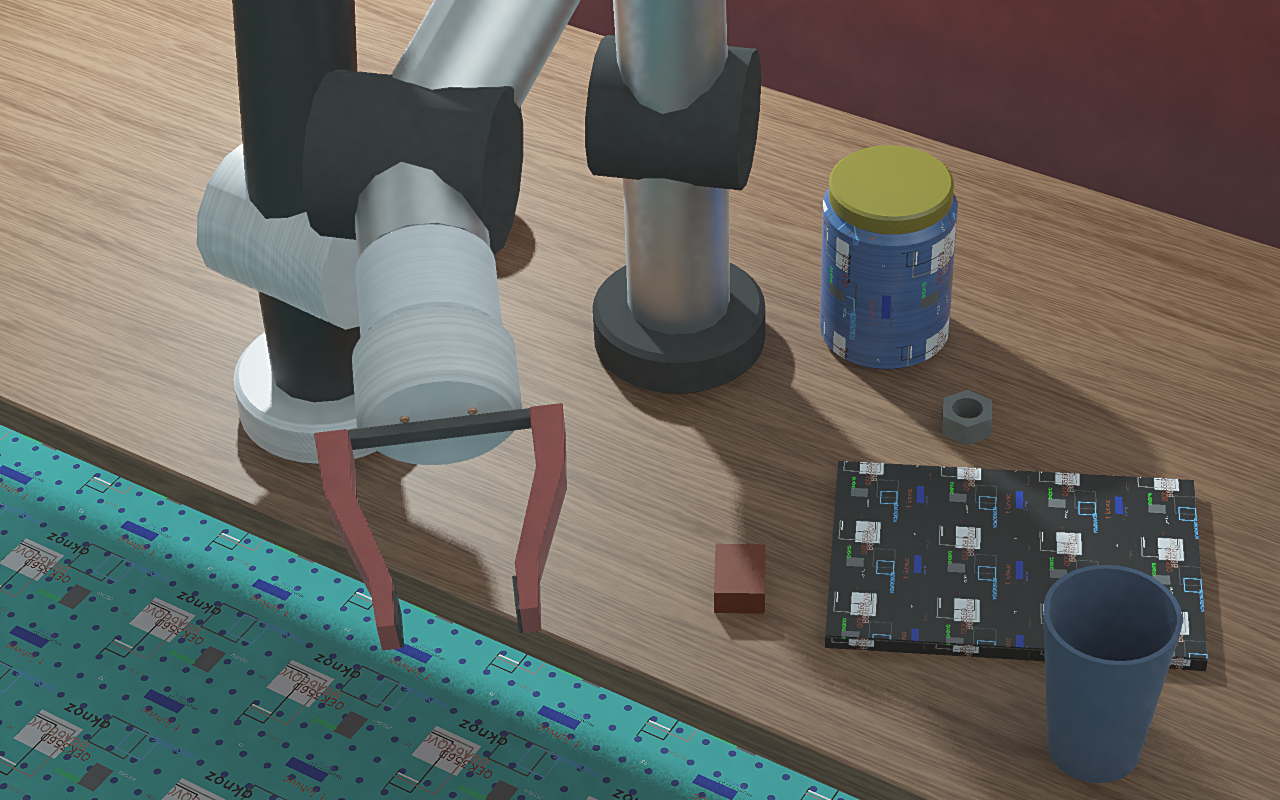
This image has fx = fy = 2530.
Compare the nut located at x=970, y=425 with the point at x=340, y=79: which one is closer to the camera? Answer: point at x=340, y=79
What distance separates the cup located at x=1102, y=692 from the camera? Report lengths in m. Round it. Just the number. Answer: 1.4
The point at x=1097, y=587 is it farther from camera than the point at x=205, y=44? Return a boolean. Answer: False
Work out how far the book located at x=996, y=555 is from the camera's viewpoint. Report lengths in m. Round it. Just the number. Answer: 1.6
